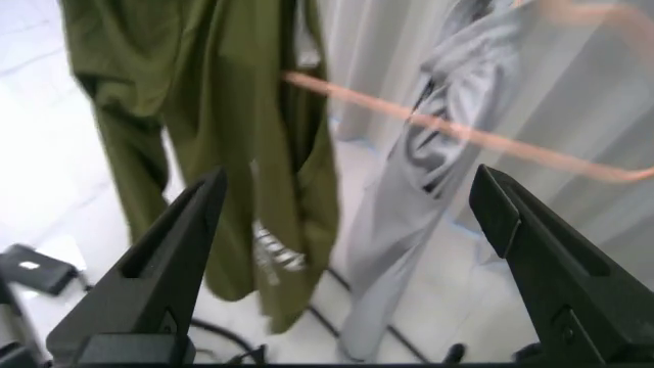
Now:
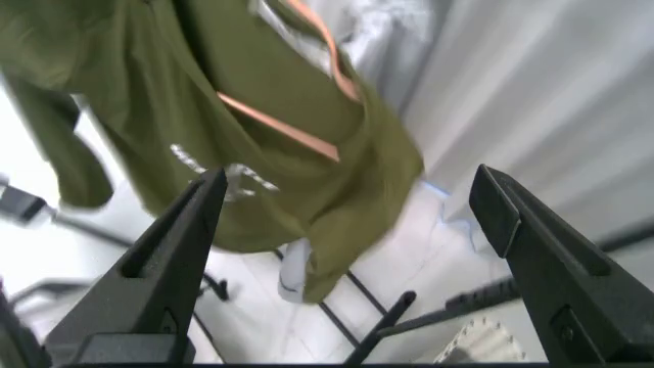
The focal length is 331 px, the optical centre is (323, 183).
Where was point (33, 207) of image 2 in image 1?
[64, 279]
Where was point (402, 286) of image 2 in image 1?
[449, 339]
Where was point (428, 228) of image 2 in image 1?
[466, 272]
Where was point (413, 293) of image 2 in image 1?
[462, 346]
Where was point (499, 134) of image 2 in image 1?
[529, 169]
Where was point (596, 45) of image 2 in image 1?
[620, 74]
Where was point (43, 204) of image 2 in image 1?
[73, 276]
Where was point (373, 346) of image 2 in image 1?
out of view
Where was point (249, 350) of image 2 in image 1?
out of view
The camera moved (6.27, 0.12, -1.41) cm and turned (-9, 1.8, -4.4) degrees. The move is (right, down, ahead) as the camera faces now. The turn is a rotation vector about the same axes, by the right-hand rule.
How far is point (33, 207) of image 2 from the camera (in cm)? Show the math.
Same point in image 1: (64, 279)
Lens distortion: small
Without the rotation = (64, 279) rotated by (9, -1.8, 4.4) degrees = (50, 206)
Disparity in x = 50 - 33 = 17 px
Pixels from centre = 50 - 323 = -273 px
Depth = (focal length * move right - pixels from centre * move ahead) / disparity = (331 * 6.27 - (-273) * (-1.41)) / 17 = (2075.37 - 384.93) / 17 = 1690.44 / 17 = 99.4 cm
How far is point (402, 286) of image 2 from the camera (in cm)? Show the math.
Same point in image 1: (449, 339)
Lens distortion: small
Without the rotation = (449, 339) rotated by (9, -1.8, 4.4) degrees = (421, 286)
Disparity in x = 421 - 402 = 19 px
Pixels from centre = 421 - 323 = 98 px
Depth = (focal length * move right - pixels from centre * move ahead) / disparity = (331 * 6.27 - 98 * (-1.41)) / 19 = (2075.37 - (-138.18)) / 19 = 2213.55 / 19 = 116.5 cm
